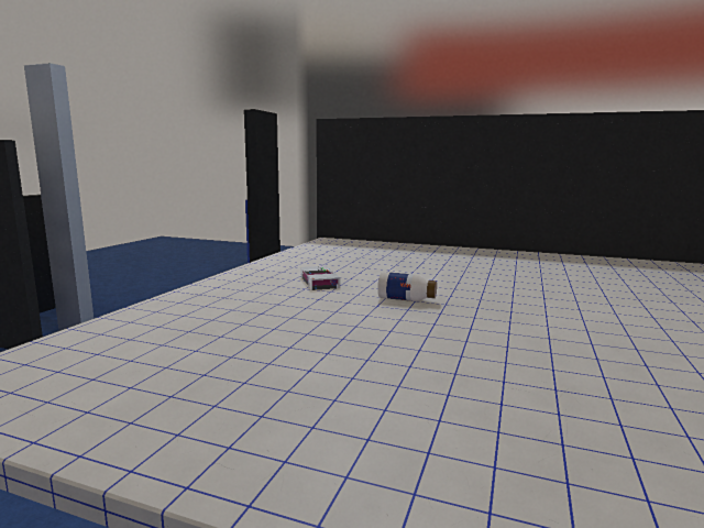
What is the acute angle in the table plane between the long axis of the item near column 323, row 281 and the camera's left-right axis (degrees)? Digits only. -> 72
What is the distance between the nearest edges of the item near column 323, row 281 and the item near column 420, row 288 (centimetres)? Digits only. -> 8.8
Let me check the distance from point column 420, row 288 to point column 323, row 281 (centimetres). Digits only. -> 18.9
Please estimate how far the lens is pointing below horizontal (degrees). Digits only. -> 12
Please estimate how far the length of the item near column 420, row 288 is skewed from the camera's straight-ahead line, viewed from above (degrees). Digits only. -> 72
